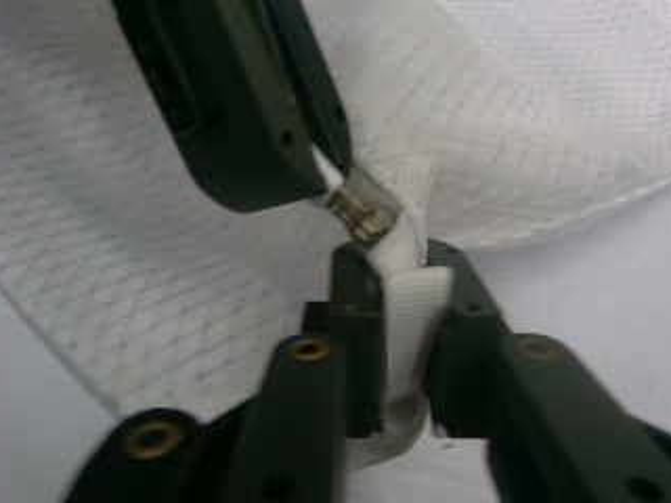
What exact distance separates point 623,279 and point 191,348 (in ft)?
0.477

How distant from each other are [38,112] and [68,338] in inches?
3.02

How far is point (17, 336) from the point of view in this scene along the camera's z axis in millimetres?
128

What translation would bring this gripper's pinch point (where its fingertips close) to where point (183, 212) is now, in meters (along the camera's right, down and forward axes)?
(-0.062, -0.019, 0.037)

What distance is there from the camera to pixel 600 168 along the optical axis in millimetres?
167

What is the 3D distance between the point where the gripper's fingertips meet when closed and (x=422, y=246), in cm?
2.4

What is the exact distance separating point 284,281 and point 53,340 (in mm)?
65

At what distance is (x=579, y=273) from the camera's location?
0.511 feet

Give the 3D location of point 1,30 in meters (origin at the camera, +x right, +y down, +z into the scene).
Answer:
(-0.110, -0.073, 0.154)

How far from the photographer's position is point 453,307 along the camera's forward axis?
7.6cm

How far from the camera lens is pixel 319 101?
84 mm

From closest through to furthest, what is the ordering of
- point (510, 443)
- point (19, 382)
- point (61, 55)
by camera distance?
point (510, 443) → point (19, 382) → point (61, 55)

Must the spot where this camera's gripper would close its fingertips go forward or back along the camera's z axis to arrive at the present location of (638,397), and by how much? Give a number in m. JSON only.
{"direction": "forward", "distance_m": 0.029}

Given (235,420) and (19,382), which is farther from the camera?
(19,382)

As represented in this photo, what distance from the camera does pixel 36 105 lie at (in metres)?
0.152

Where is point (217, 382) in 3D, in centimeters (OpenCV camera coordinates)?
(-2.9, 3.2, 11.4)

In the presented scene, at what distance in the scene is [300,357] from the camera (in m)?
0.067

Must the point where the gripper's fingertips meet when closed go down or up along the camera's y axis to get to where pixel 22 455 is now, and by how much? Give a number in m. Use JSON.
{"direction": "down", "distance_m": 0.045}

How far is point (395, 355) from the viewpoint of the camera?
0.082 metres

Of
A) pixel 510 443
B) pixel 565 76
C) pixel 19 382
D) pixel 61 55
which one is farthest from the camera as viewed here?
pixel 565 76

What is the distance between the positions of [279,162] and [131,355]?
0.084 metres

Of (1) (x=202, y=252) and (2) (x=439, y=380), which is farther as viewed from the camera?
(1) (x=202, y=252)

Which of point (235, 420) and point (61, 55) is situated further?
point (61, 55)

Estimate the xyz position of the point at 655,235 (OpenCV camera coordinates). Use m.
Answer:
(0.120, -0.006, 0.166)

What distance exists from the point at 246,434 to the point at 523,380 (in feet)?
0.120

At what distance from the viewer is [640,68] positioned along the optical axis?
0.200 meters
